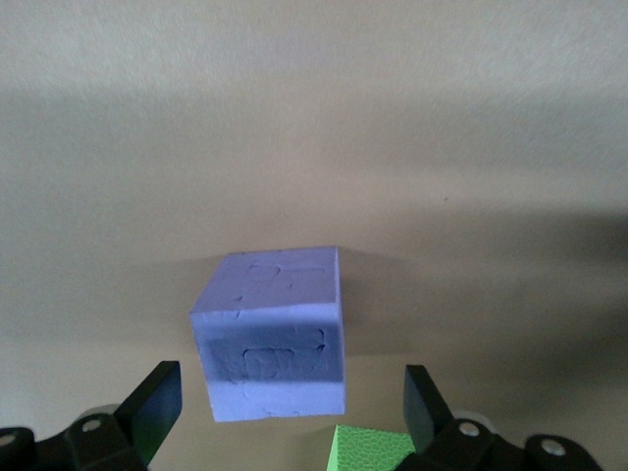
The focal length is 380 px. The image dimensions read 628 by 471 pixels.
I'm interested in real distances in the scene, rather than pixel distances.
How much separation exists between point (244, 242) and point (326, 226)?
0.045m

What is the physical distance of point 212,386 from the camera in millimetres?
169

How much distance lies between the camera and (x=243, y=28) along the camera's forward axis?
0.168 meters

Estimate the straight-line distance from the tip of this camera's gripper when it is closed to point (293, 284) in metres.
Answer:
0.043

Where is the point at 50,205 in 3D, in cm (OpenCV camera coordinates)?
(-14.5, -1.9, 20.4)

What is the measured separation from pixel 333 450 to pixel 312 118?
21.1cm

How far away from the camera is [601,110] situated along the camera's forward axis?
6.80 inches

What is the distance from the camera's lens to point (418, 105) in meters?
0.176

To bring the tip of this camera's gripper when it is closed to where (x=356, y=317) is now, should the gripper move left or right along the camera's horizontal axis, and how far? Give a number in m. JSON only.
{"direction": "right", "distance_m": 0.033}

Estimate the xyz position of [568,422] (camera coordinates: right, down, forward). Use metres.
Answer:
(0.160, 0.117, 0.240)

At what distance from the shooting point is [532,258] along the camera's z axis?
201 mm

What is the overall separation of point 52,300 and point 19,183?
0.237 ft

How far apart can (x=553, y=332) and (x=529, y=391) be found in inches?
1.73

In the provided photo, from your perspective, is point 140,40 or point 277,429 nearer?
point 140,40

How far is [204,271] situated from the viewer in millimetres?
215

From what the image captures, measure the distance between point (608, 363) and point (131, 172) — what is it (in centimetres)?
29.0

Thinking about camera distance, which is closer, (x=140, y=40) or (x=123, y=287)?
(x=140, y=40)

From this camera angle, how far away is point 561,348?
0.221 meters

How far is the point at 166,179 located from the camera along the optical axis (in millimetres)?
196

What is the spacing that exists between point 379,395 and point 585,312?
0.129m

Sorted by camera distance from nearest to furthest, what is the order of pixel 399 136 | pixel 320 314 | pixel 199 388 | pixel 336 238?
pixel 320 314 < pixel 399 136 < pixel 336 238 < pixel 199 388

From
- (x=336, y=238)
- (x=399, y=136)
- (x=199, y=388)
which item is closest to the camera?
(x=399, y=136)

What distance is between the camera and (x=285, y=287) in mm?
170

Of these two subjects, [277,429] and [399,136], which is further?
[277,429]

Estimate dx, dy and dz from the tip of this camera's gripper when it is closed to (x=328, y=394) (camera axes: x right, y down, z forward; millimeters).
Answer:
(15, 7, 4)

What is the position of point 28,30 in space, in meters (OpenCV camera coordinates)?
(-0.132, -0.096, 0.173)

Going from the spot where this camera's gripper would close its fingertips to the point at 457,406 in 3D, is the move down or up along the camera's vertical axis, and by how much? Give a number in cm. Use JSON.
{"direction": "down", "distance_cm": 4.4}
